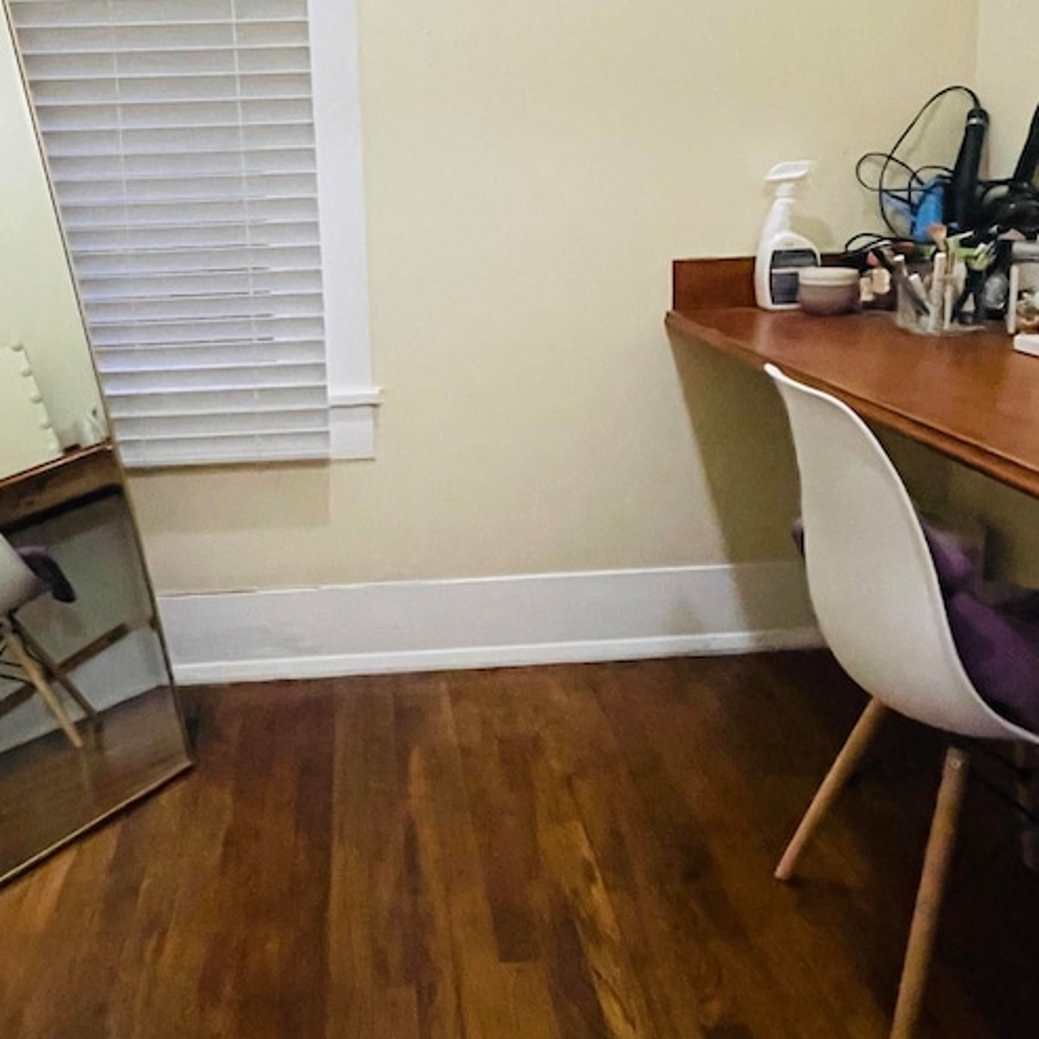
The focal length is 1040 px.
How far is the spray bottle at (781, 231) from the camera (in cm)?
213.1
